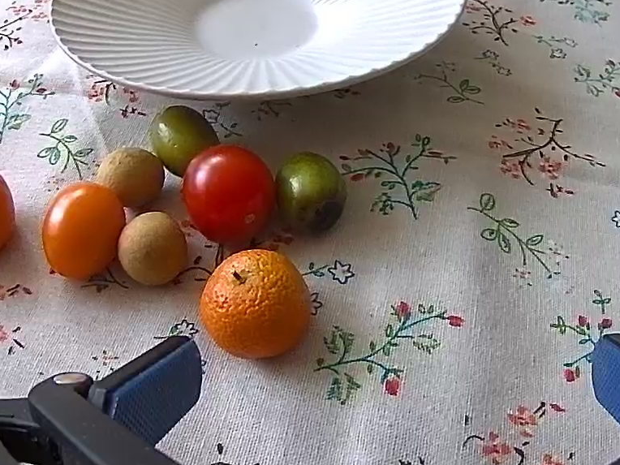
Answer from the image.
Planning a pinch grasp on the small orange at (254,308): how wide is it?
3.6 centimetres
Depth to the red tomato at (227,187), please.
20.8 centimetres
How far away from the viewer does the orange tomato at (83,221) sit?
19.6 centimetres
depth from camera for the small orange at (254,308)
18.0 centimetres
